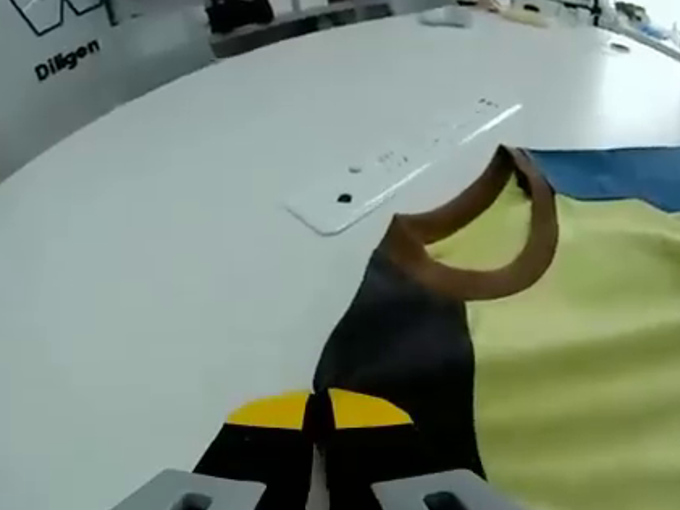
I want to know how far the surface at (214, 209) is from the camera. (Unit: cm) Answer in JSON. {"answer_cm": 24.2}
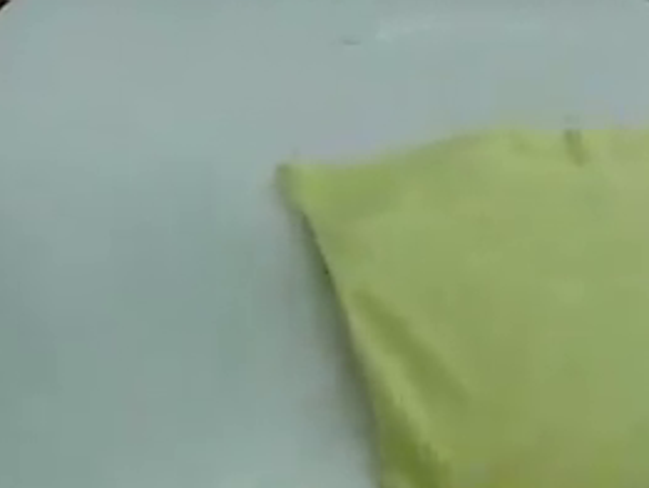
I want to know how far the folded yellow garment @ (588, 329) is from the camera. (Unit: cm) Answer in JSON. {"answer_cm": 19.0}
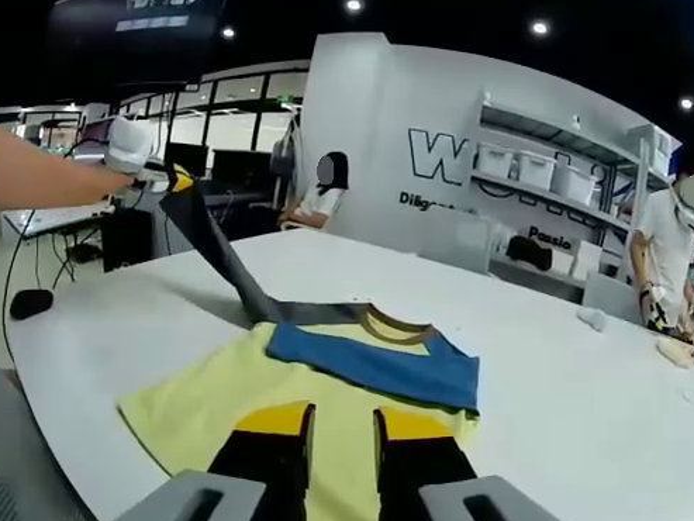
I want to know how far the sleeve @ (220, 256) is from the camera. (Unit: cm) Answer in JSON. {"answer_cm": 46.2}
